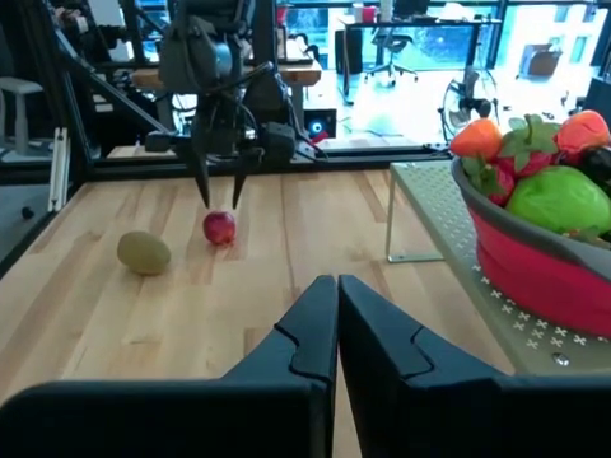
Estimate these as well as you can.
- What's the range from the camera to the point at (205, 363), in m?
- ~0.413 m
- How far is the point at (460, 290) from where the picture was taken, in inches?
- ~19.9 in
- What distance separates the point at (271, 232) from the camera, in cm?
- ~62.4 cm
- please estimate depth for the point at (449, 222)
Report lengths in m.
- ~0.382 m
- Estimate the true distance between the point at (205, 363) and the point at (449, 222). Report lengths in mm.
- ~274 mm
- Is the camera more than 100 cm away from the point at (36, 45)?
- Nope
